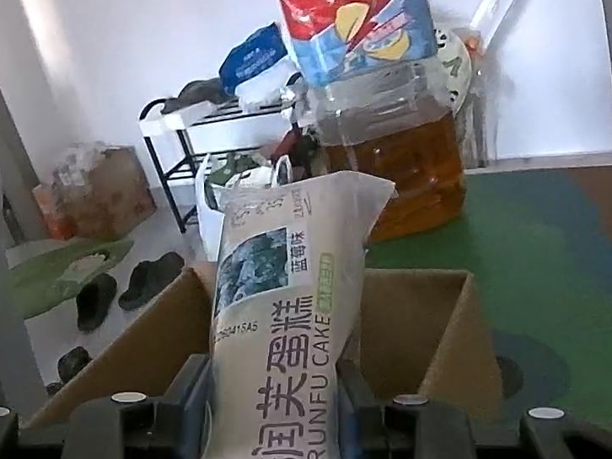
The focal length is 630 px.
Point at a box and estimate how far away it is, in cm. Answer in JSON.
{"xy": [113, 202], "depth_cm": 256.7}
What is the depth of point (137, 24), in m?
2.292
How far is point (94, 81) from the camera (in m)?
2.526
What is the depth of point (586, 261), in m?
0.390
